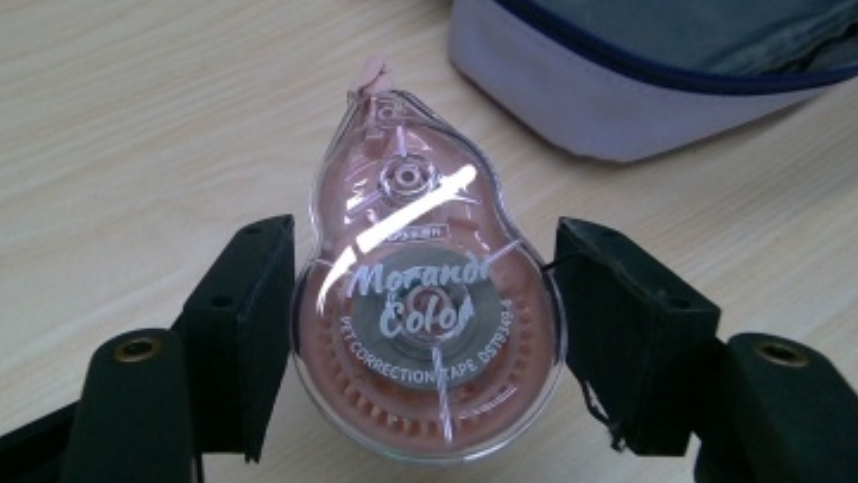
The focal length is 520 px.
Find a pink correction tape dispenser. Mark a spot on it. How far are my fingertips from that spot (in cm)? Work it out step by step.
Where the fingertips would meet: pixel (426, 265), depth ≈ 11.4 cm
Pink correction tape dispenser: pixel (429, 329), depth ≈ 7.5 cm
Ahead = object depth - fingertip depth = 7.5 - 11.4 = -3.9 cm
Right of the fingertips ≈ -0.3 cm
Down from the fingertips ≈ 0.7 cm
Straight-line distance = √(ahead² + right² + down²) = √((-3.9)² + (-0.3)² + 0.7²) = 4.0 cm
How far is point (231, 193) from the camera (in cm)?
18.5
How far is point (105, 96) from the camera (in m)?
0.21
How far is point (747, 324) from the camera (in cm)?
15.9
